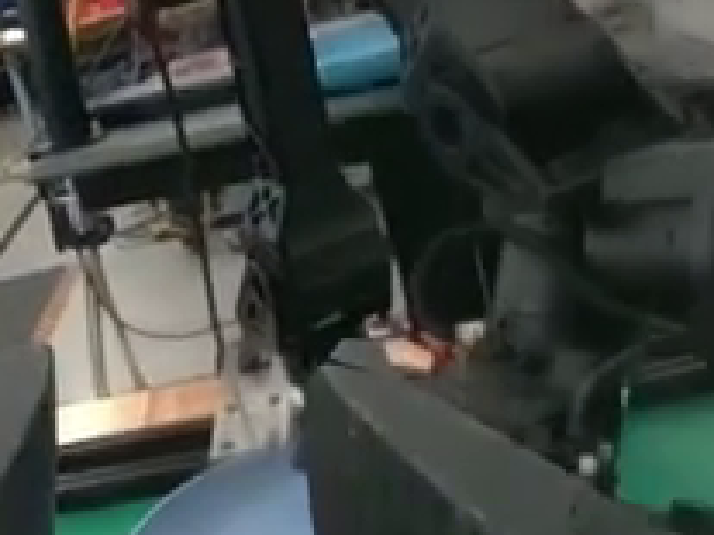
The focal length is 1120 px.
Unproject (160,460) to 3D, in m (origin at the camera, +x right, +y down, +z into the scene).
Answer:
(-0.140, 0.137, 0.793)

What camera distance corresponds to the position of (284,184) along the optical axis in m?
0.646

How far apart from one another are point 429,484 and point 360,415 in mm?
12

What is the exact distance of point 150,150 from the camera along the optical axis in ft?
3.862

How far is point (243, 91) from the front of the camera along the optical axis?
64.4 cm

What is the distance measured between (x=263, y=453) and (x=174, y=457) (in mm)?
87

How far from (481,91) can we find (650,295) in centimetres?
9.7

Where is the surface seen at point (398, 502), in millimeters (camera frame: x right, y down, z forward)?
(2, 17, 84)

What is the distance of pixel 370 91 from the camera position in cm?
111.2

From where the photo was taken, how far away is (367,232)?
2.218 feet

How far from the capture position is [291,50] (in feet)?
2.059

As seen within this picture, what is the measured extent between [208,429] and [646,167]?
1.511 feet

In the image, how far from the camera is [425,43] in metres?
0.463

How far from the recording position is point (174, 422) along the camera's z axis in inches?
32.86

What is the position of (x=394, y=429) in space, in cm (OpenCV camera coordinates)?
(0.2, 1.2, 8.8)

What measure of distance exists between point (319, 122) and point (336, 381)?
22.06 inches

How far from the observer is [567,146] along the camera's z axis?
0.459m
